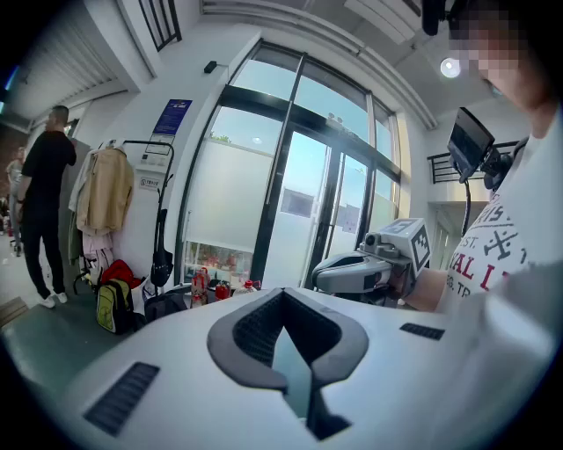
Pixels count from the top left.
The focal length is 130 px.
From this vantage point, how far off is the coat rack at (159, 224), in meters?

0.824 meters or so.

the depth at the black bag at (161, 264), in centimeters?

I'd say 74.2 centimeters.

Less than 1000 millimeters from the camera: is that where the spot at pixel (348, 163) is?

Nope

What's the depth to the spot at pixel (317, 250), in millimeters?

Looks like 1818 millimeters.

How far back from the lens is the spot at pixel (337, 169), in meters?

Maybe 1.808 meters.

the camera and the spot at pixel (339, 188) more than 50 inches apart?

Yep

